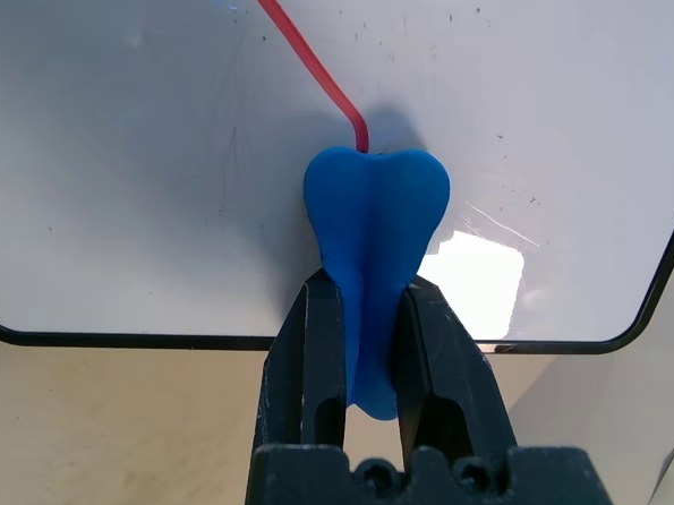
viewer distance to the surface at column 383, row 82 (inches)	4.2
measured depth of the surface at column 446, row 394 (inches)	3.2
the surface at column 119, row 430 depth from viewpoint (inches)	6.6
